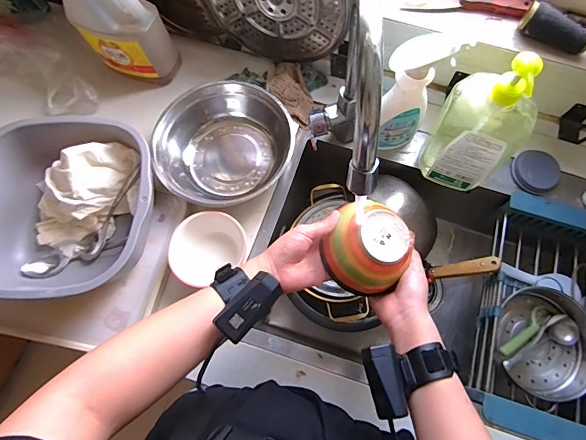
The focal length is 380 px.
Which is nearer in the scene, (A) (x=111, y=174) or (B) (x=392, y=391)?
(B) (x=392, y=391)

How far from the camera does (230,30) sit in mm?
700

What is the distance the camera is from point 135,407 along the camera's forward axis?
14.13 inches

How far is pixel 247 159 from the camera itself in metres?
0.692

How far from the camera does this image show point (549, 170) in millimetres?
634

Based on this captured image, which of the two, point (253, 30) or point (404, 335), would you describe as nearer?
point (404, 335)

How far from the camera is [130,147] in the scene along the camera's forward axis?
0.628 metres

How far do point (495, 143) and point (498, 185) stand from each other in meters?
0.202

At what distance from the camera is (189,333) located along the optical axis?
386mm

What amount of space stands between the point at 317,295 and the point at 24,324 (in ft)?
1.452

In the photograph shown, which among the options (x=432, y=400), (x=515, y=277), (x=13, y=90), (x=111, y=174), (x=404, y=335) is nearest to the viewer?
(x=432, y=400)

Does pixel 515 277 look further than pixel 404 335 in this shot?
Yes

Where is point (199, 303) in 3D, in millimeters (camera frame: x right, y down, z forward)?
(-93, 83, 410)

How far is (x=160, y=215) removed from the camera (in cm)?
65.0

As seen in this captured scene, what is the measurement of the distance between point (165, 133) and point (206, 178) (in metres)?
0.102

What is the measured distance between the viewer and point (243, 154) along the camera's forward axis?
27.33 inches

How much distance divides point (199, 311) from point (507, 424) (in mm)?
485

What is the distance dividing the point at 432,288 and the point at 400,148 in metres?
0.321

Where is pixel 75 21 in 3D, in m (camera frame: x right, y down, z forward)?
(-0.356, -0.331, 0.637)

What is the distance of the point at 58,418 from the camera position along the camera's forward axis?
31.5cm

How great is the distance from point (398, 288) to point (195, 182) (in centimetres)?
39.2

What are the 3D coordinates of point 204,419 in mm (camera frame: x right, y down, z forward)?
(-90, 209, 433)

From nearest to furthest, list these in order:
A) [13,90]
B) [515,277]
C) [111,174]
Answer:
[111,174]
[515,277]
[13,90]
